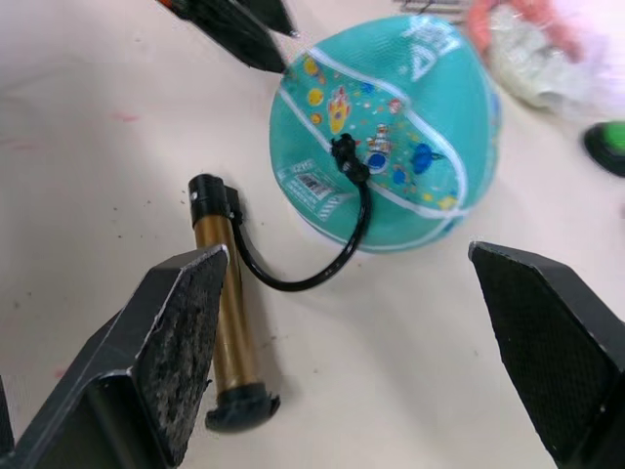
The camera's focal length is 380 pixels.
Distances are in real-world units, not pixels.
what is distance between the point at x=523, y=401 and the point at x=384, y=41
~10.0 inches

Need depth of the point at x=460, y=109 from the camera.
~9.3 inches

From where the camera stands, is the point at x=384, y=41 or the point at x=543, y=76 closer?
the point at x=384, y=41

Is the separation between the point at x=523, y=401 and the camera under 2.4 inches? (Y/N)
N

From this vantage point, how far off is the point at x=585, y=307?
~2.6 inches

Judging from the image, how far is the point at x=185, y=362 from the point at x=460, y=109?
~8.9 inches

